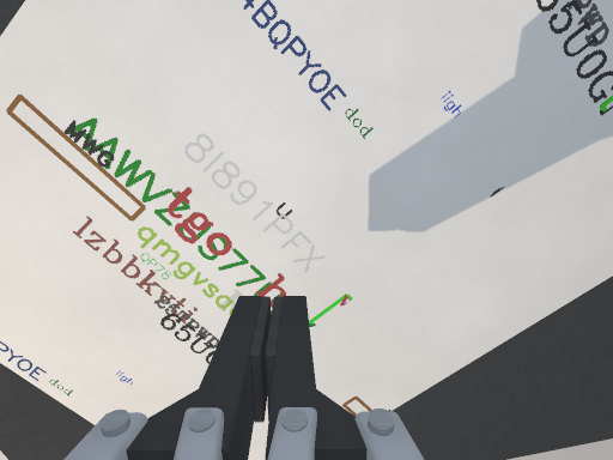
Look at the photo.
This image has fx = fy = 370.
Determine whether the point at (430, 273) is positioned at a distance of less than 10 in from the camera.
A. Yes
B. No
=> A
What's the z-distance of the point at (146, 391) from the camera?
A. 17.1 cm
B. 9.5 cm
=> A
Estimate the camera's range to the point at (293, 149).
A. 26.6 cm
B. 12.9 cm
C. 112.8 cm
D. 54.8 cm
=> B
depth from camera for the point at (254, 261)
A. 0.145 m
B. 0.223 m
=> A
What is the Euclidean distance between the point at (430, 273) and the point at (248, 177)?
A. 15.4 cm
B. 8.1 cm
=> B
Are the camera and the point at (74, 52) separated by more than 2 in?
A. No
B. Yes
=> B
